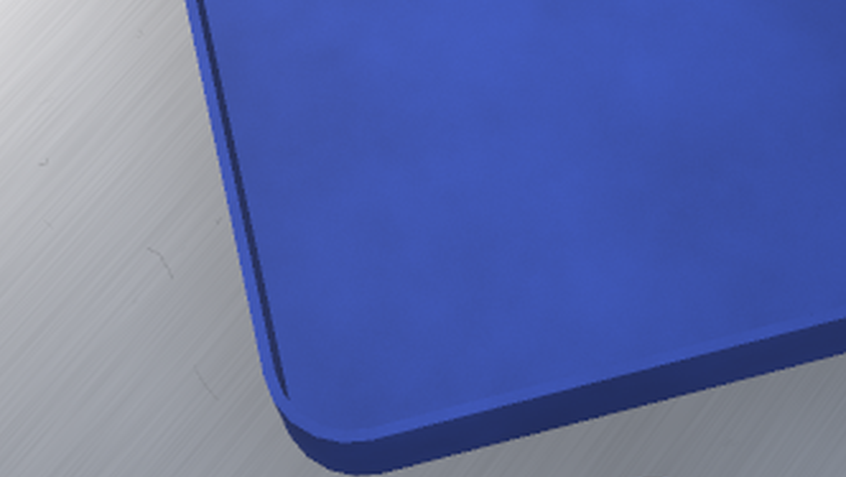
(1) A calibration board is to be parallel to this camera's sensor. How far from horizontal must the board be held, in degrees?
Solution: 20
